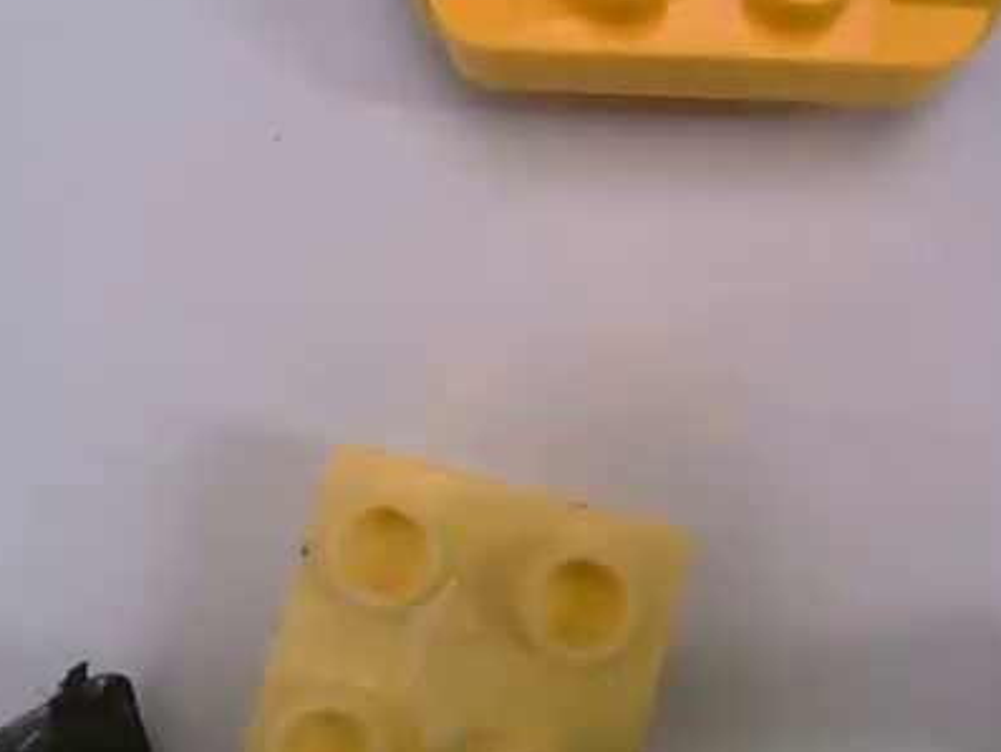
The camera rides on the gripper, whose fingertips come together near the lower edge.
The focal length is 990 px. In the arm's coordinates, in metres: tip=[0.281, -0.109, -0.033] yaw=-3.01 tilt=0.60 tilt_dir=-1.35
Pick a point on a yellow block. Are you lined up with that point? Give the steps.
Yellow block: at (465, 720)
Where the gripper would land if it went straight down: (614, 730)
Gap right in the image ~ -0.012 m
Gap up in the image ~ 0.004 m
Image right, in the arm's axes = (cos(yaw), sin(yaw)) = (cos(-3.01), sin(-3.01)) = (-0.991, -0.131)
Image up, in the arm's axes = (-sin(yaw), cos(yaw)) = (0.131, -0.991)
Move = gap right * image right + gap up * image up = -0.012 * (-0.991, -0.131) + 0.004 * (0.131, -0.991) = (0.012, -0.002) m
Target = tip + move = (0.281, -0.109) + (0.012, -0.002) = (0.293, -0.111) m
Distance to move = sqrt(0.012**2 + (-0.002)**2) = 0.012 m
Lined up (within 0.02 m)? 0.012 < 0.02, so yes
